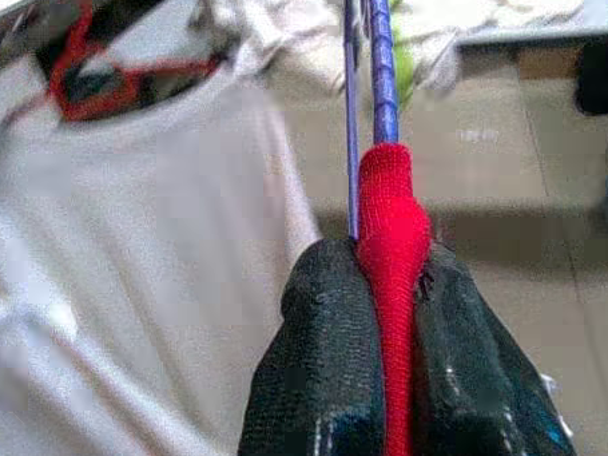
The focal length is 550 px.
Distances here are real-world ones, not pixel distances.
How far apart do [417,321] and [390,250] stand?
1.1cm

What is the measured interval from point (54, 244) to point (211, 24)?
36.3cm

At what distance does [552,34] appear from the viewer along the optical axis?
0.672 meters

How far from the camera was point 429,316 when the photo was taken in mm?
70

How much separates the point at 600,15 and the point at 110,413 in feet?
2.494

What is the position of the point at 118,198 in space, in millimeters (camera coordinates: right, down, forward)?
(-216, -34, 644)

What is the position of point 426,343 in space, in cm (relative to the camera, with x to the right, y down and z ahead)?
(1.5, 1.4, 6.6)

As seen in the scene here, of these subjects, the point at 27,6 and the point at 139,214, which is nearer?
the point at 27,6

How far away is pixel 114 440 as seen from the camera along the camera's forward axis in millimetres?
442

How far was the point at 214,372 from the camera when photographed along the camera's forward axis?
0.873 meters

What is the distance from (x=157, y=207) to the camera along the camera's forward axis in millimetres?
675

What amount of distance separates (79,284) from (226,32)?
0.449m

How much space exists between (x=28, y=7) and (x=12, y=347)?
0.974 ft

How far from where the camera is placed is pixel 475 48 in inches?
29.62

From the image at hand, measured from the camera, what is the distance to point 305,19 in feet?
2.710

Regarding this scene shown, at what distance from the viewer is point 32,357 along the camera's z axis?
1.238ft

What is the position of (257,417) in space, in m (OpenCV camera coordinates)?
(-0.005, 0.022, 0.062)

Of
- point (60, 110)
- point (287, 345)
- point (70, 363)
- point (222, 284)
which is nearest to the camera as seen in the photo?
point (287, 345)

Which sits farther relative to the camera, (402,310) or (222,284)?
(222,284)

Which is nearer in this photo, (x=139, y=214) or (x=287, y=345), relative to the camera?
(x=287, y=345)

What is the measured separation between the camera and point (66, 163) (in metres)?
0.599

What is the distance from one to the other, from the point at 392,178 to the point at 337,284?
24 mm

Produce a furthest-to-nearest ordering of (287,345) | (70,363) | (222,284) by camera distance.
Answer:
(222,284)
(70,363)
(287,345)
